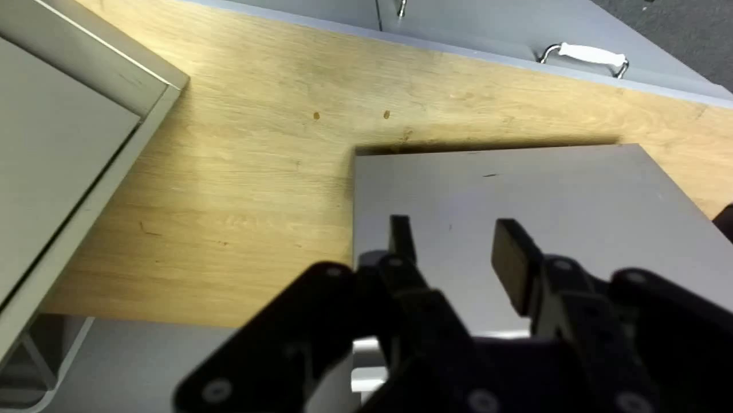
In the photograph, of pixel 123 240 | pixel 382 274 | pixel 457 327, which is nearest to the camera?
pixel 457 327

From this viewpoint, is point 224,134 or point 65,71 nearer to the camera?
point 65,71

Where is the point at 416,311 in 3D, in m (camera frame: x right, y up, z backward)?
(0.010, -0.024, -0.095)

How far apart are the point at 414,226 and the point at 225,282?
50.0 cm

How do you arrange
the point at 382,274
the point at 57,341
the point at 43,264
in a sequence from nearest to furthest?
the point at 382,274
the point at 43,264
the point at 57,341

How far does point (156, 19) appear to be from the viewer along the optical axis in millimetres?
497

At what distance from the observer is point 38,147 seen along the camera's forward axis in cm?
34.5

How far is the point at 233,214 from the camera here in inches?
27.65

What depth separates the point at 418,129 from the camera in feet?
1.998

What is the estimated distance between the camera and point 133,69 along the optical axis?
0.477 metres

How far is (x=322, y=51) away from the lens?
0.528 m

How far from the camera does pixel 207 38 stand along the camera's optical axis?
0.513 meters

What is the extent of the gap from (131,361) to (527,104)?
3.734 feet

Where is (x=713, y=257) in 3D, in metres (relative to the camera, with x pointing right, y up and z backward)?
(0.357, -0.053, -0.438)

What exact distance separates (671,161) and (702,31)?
1247 millimetres

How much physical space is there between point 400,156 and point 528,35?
342 millimetres

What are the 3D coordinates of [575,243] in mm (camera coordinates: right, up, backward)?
(219, -39, -450)

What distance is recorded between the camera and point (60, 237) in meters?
0.315

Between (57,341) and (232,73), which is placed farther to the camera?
(57,341)

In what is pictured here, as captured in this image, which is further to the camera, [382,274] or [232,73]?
[232,73]

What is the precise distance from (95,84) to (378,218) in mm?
325

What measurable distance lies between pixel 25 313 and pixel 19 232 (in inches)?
2.44

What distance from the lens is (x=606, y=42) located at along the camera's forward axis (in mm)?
713
